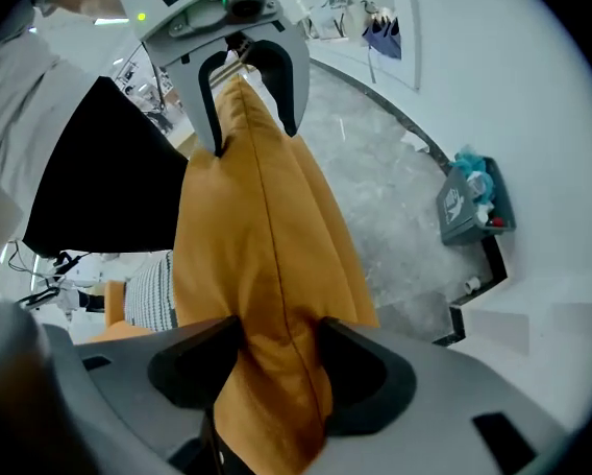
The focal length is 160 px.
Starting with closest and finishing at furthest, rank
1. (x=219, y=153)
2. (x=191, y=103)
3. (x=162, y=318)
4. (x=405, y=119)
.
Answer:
(x=191, y=103) → (x=219, y=153) → (x=162, y=318) → (x=405, y=119)

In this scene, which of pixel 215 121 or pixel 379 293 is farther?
pixel 379 293

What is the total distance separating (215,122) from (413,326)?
84.4 cm

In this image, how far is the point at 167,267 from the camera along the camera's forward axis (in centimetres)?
59.4

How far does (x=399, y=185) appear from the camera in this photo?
701 millimetres

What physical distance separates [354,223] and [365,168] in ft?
1.068

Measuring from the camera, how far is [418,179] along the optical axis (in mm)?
673

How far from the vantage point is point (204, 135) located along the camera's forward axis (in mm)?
118

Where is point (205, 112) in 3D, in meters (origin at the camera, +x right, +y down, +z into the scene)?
(-0.075, -0.109, 0.101)

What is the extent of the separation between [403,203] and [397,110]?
1.999ft

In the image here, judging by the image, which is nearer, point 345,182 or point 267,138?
point 267,138

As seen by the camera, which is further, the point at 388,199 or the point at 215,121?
the point at 388,199

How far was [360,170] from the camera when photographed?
79.1 centimetres

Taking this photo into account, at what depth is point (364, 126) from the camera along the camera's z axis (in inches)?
33.59

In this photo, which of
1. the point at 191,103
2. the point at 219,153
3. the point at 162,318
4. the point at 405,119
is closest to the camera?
the point at 191,103

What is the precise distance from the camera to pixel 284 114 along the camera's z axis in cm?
13.5

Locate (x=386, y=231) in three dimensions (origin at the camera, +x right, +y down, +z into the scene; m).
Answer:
(0.412, -0.029, 0.673)

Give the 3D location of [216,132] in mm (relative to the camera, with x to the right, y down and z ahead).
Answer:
(-72, -99, 119)

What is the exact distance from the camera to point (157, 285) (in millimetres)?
604

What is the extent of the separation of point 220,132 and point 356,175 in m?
0.805

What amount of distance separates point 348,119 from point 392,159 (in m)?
0.441

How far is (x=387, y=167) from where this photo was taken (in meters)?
0.744

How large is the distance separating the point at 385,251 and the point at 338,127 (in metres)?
0.836
